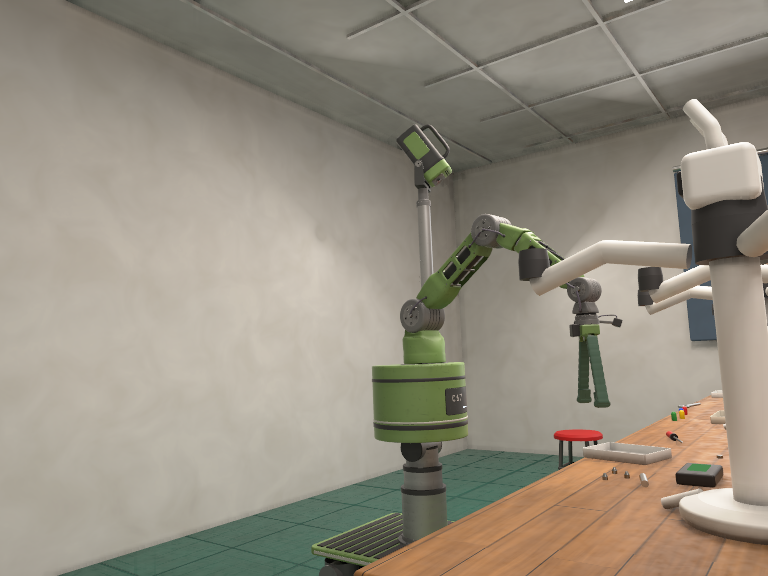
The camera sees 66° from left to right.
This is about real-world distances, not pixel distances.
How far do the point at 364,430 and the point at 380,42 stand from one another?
3.47 metres

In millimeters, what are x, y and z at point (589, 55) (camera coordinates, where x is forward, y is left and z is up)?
(4702, -1647, 1863)

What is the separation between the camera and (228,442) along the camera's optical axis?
4.40 meters

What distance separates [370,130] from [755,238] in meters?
5.21

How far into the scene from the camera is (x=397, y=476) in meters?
5.74

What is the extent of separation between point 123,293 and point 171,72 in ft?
5.56

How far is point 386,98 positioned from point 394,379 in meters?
3.90

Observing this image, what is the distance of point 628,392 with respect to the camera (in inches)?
242.20

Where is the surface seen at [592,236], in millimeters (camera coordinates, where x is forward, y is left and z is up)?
(6489, -2305, 569)

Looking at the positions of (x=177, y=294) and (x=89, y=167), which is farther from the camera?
(x=177, y=294)

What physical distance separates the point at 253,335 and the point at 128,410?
115.9cm

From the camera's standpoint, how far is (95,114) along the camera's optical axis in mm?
3818

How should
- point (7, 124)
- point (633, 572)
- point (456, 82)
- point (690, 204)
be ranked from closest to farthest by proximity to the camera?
point (633, 572) < point (690, 204) < point (7, 124) < point (456, 82)

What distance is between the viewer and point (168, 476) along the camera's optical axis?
3.98 m

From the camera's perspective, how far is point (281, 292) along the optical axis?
16.352ft

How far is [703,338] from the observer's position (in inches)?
223.00

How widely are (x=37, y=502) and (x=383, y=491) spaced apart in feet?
8.93

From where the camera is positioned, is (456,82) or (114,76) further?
(456,82)

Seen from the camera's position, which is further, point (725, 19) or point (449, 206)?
point (449, 206)

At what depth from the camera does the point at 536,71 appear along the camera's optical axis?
4.94 meters

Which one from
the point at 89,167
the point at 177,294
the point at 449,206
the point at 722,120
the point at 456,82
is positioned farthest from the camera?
the point at 449,206

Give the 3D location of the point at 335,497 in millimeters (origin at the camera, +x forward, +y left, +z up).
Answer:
(4975, 411, -1776)

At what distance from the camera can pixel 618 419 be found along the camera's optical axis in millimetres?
6193
